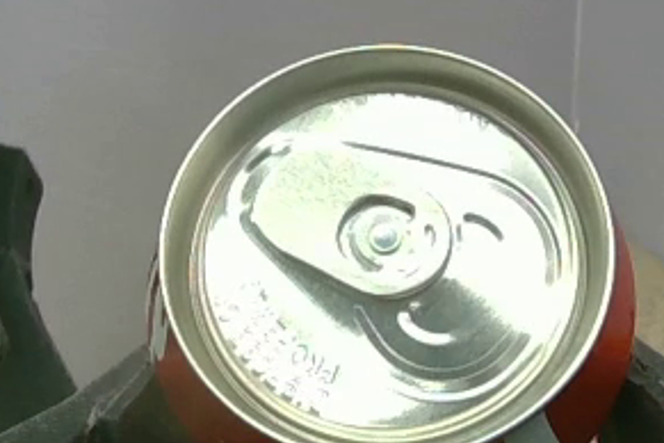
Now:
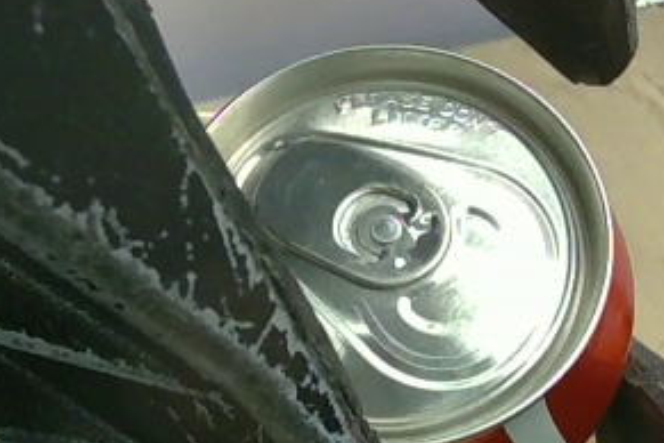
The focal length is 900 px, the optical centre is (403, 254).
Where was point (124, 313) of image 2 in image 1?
moved
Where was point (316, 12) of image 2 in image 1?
hidden
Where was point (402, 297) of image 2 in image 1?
moved
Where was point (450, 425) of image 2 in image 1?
moved
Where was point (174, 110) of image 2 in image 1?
moved
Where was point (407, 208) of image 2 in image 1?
moved
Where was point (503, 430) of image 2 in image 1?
moved
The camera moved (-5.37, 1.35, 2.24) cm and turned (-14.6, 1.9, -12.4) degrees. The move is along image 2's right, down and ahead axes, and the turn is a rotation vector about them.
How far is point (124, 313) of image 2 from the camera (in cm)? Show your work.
Match in image 1: it moved, so can't triangulate
Depth ≈ 6.2 cm
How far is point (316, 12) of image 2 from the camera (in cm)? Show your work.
Match in image 1: hidden, so can't triangulate
Depth ≈ 66.7 cm
